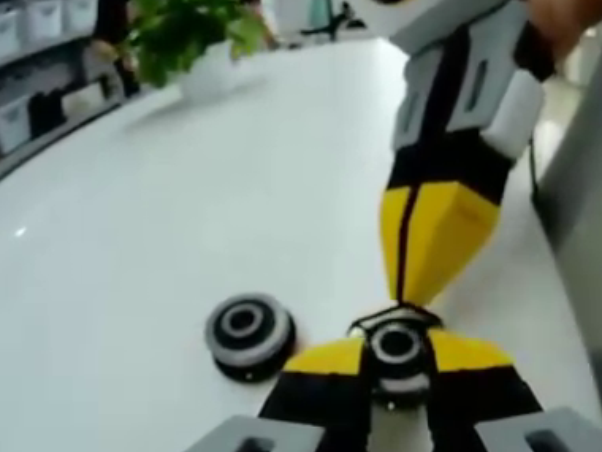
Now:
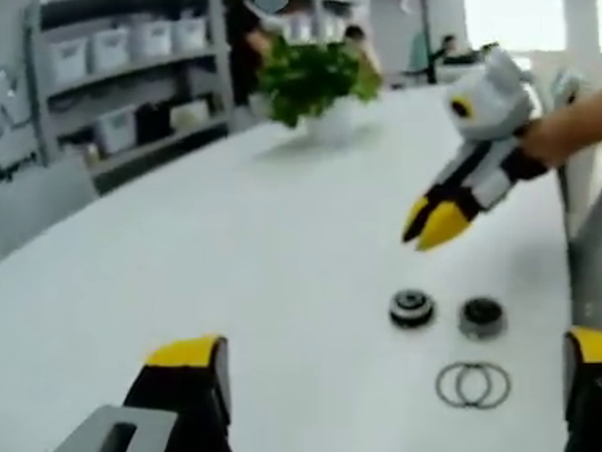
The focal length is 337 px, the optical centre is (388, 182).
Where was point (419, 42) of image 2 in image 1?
out of view
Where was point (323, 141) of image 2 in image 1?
[199, 100]
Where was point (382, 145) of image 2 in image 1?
[264, 95]
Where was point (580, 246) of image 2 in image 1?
[554, 193]
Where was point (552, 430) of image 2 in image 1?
out of view
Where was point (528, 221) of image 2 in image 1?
hidden
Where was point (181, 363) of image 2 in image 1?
on the gripper
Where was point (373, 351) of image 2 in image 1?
[196, 432]
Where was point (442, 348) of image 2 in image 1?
hidden
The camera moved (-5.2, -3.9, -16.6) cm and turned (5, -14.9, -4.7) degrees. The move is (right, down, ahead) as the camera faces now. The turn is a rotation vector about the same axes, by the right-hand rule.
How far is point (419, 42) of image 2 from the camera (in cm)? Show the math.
In image 1: out of view, so can't triangulate
Depth ≈ 213.2 cm
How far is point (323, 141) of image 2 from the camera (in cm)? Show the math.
In image 1: (199, 100)
Lens distortion: too large to triangulate
Depth ≈ 95.4 cm
